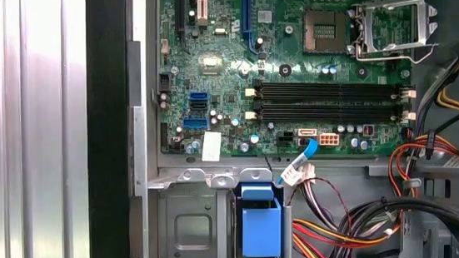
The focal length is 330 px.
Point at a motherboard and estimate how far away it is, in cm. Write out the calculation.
Pixel: (262, 70)
Edge pixels: (159, 62), (410, 62)
Size in the image = 410 − 159 = 251 px
Real size ≈ 24.2 cm
Depth = focal length × real size / size in the image = 330 × 24.2 / 251 = 31.8 cm
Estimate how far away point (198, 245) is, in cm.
33.2
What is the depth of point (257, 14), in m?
0.314
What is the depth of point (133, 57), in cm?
16.0
